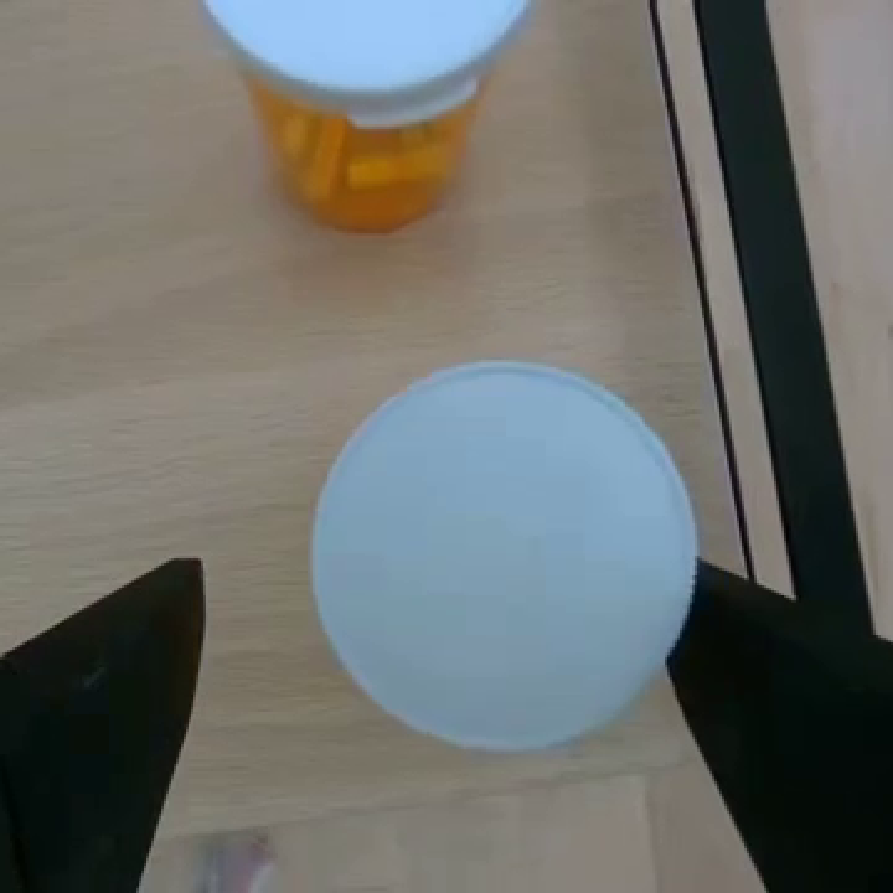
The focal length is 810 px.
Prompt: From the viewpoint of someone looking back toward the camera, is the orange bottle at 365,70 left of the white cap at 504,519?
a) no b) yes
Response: a)

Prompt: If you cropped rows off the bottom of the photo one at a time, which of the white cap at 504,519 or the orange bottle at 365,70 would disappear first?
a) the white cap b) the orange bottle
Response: a)

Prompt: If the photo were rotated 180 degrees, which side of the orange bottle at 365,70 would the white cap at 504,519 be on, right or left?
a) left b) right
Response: a)

